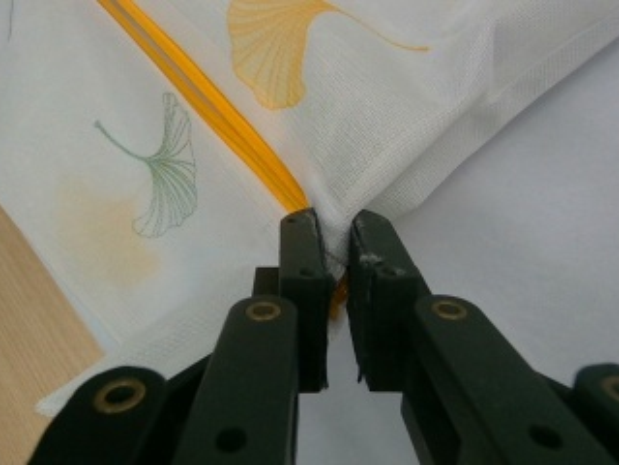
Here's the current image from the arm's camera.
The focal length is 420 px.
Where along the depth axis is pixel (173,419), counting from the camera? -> approximately 60 mm
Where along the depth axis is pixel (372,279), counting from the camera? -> approximately 77 mm
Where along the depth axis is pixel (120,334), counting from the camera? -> approximately 167 mm
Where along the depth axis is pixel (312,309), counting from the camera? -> approximately 78 mm
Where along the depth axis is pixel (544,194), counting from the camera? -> approximately 131 mm
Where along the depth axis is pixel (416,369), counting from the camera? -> approximately 73 mm
